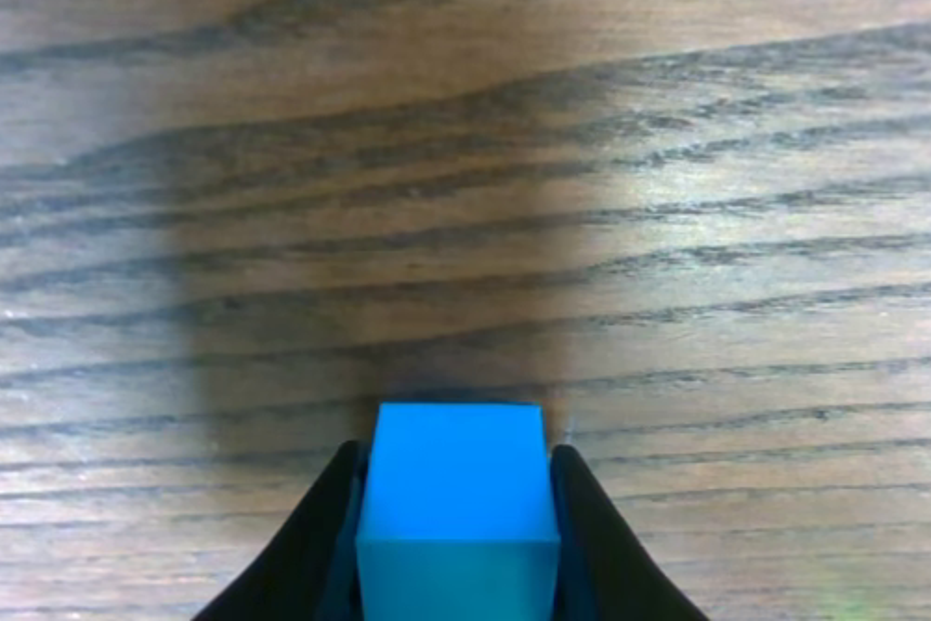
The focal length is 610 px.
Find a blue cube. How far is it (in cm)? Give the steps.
Pixel: (459, 538)
Edges: (363, 512), (554, 512)
Span in pixels = 554 - 363 = 191 px
Actual span ~ 2.4 cm
Depth = focal length * actual span / span in pixels = 610 * 2.4 / 191 = 7.7 cm
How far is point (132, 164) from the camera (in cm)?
7.8
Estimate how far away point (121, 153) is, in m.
0.08
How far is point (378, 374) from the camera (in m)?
0.09
